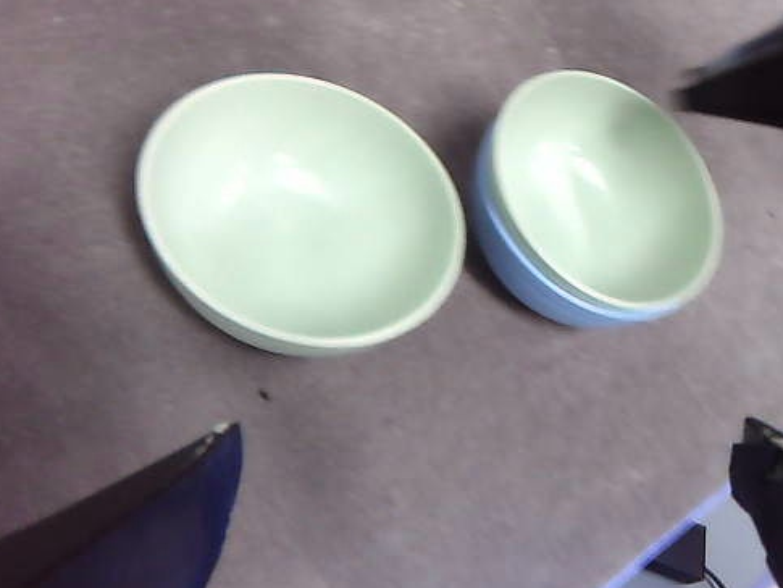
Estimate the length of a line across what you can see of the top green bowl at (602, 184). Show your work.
Real size ≈ 14.6 cm
Edge pixels: (523, 85), (687, 299)
Apparent size = sqrt((687 - 523)^2 + (299 - 85)^2) = 270 px
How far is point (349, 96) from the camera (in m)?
0.359
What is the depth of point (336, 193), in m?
0.377
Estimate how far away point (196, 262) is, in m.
0.327
